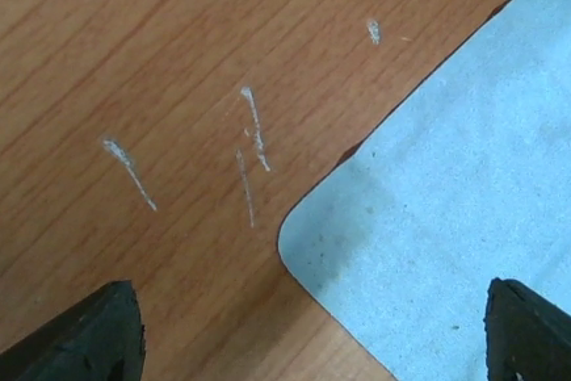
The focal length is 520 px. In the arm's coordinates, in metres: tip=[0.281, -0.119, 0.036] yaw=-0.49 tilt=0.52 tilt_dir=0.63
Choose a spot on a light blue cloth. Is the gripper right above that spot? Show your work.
Light blue cloth: pixel (555, 162)
Going straight down, the gripper lands at: (284, 274)
Offset right in the picture ≈ 0.076 m
Offset up in the picture ≈ 0.026 m
Picture right, in the arm's axes = (cos(yaw), sin(yaw)) = (cos(-0.49), sin(-0.49)) = (0.882, -0.471)
Picture up, in the arm's axes = (-sin(yaw), cos(yaw)) = (0.471, 0.882)
Move = offset right × picture right + offset up × picture up = 0.076 × (0.882, -0.471) + 0.026 × (0.471, 0.882) = (0.079, -0.013) m
New position = tip + move = (0.281, -0.119) + (0.079, -0.013) = (0.360, -0.132) m
Distance to move = √(0.079² + (-0.013)²) = 0.080 m
Lined up (within 0.02 m)? 0.080 ≥ 0.02, so no
